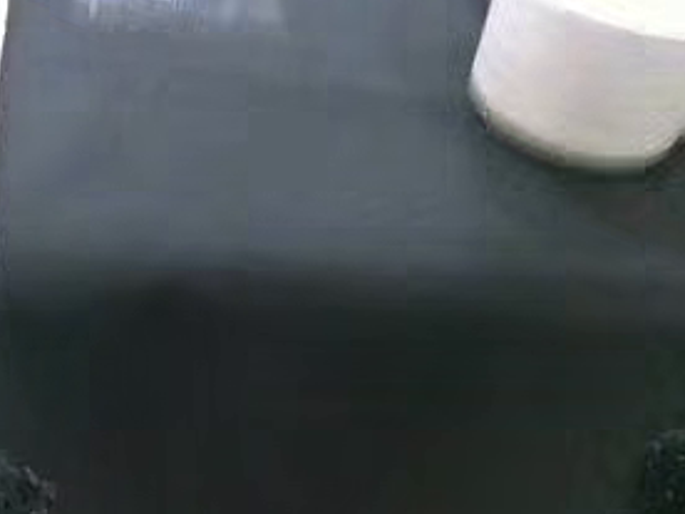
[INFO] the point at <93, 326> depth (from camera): 19.4 cm
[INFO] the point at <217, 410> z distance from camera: 21.1 cm
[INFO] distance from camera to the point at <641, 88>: 23.5 cm
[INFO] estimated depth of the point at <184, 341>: 20.1 cm
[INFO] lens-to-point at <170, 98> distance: 24.0 cm
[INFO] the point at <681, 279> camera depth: 22.8 cm
